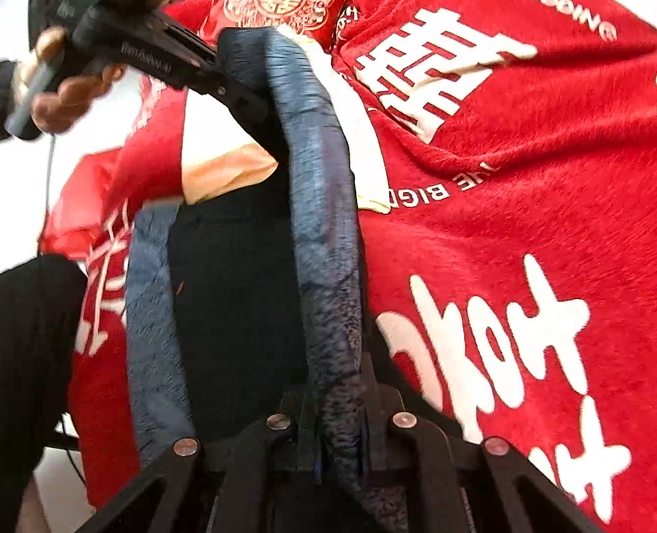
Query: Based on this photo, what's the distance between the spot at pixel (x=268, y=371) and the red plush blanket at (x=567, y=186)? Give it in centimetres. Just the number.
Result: 38.7
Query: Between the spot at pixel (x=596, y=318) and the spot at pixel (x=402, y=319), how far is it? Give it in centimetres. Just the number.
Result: 23.2
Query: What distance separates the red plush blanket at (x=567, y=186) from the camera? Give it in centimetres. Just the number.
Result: 28.2
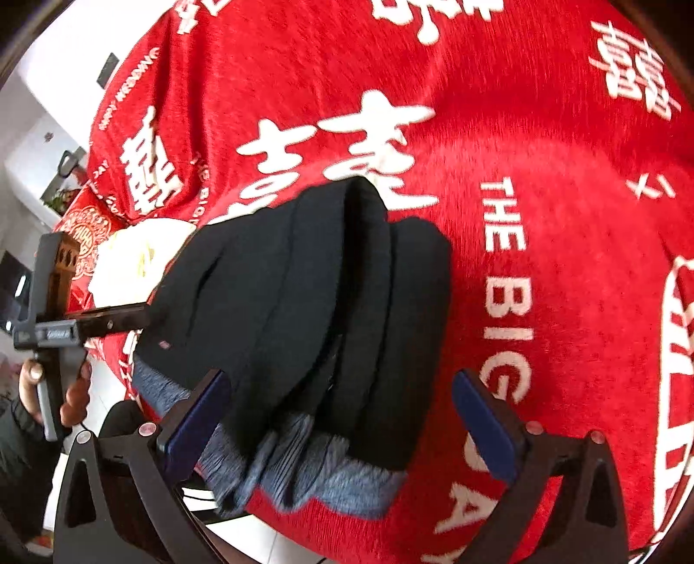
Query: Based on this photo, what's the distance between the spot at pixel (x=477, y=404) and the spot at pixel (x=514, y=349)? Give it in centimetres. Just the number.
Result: 7.4
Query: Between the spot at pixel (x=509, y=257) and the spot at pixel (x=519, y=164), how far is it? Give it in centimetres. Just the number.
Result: 14.5
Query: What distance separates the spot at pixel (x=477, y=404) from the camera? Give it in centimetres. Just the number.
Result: 8.5
